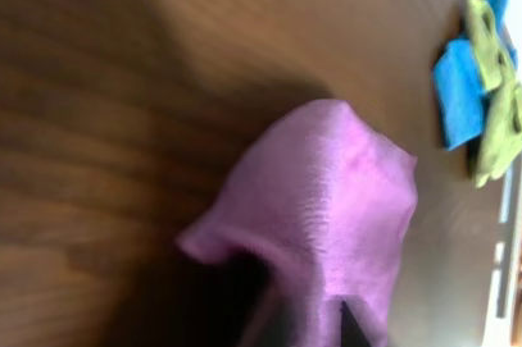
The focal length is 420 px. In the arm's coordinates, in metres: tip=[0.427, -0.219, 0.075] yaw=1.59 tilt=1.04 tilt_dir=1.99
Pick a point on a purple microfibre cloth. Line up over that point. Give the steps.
Purple microfibre cloth: pixel (312, 210)
Going straight down, the gripper lands at: (92, 248)
Offset right in the image ≈ 0.057 m
Offset up in the image ≈ 0.010 m
Image right, in the arm's axes = (cos(yaw), sin(yaw)) = (cos(1.59), sin(1.59)) = (-0.019, 1.000)
Image up, in the arm's axes = (-sin(yaw), cos(yaw)) = (-1.000, -0.019)
Move = offset right × image right + offset up × image up = 0.057 × (-0.019, 1.000) + 0.010 × (-1.000, -0.019) = (-0.011, 0.057) m
Target = tip + move = (0.427, -0.219) + (-0.011, 0.057) = (0.416, -0.162) m
Length of the move = √((-0.011)² + 0.057²) = 0.058 m
Already lined up (within 0.02 m)? 0.058 ≥ 0.02, so no
